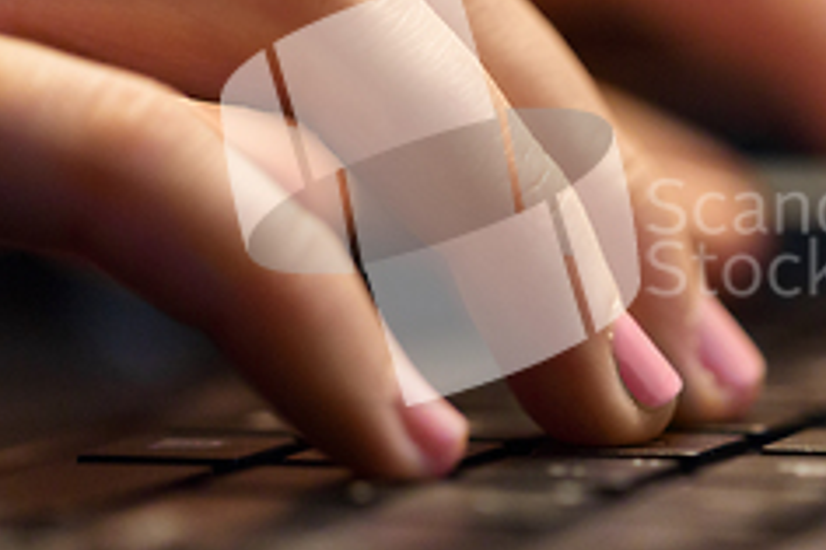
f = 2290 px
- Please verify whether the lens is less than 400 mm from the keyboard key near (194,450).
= Yes.
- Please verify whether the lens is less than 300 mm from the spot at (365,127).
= Yes.
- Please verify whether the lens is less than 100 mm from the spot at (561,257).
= No.
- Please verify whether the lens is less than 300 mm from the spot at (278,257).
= Yes.
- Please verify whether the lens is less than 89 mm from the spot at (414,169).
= No.
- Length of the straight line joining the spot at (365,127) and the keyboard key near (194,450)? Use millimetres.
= 26
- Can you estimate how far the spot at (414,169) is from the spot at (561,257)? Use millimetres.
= 13
